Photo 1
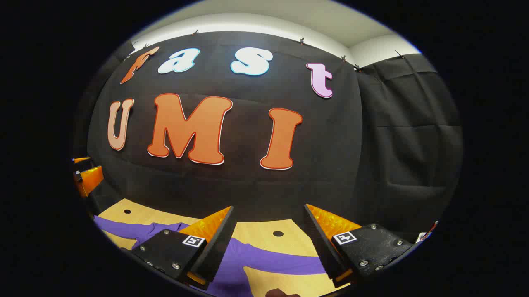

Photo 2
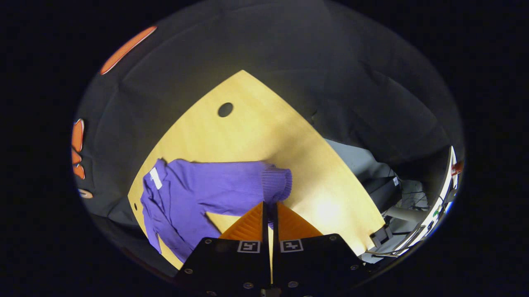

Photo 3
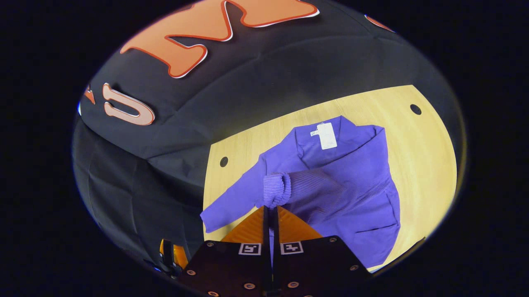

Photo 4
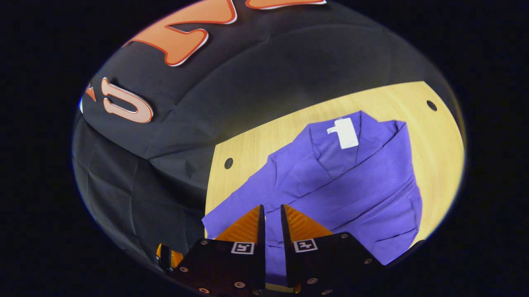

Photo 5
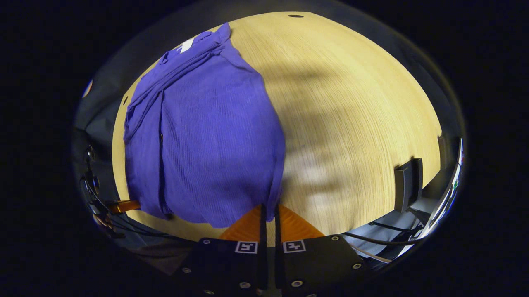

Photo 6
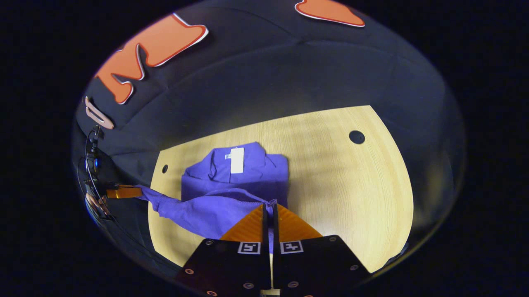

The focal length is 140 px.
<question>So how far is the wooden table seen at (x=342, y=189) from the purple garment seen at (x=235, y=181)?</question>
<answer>30.1 cm.</answer>
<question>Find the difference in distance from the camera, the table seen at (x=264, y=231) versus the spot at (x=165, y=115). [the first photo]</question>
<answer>15.0 cm.</answer>
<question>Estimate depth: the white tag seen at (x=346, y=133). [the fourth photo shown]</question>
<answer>30.5 cm.</answer>
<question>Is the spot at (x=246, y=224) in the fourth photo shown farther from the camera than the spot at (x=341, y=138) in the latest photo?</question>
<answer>No.</answer>
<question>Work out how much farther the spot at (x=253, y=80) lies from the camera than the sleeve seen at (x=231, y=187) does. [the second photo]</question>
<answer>7.0 cm.</answer>
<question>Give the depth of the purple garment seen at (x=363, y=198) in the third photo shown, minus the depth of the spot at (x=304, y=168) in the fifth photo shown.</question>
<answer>9.8 cm.</answer>
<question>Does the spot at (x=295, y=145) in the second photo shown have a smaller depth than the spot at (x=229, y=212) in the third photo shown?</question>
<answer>Yes.</answer>
